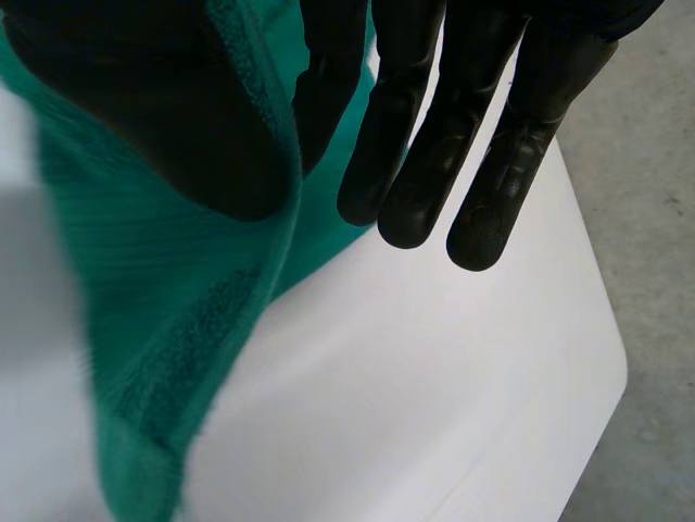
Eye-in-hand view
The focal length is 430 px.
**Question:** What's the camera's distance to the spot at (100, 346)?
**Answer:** about 19.1 centimeters

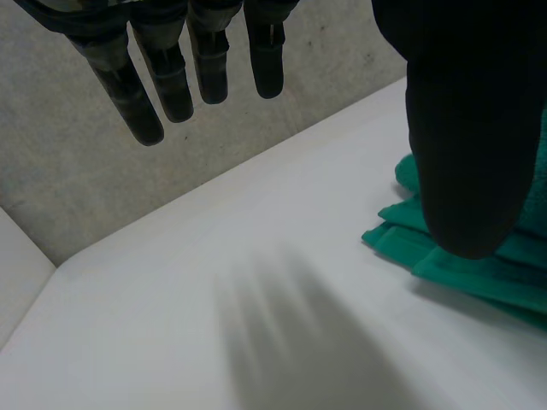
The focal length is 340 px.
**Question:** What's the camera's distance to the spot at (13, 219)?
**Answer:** about 63.5 centimeters

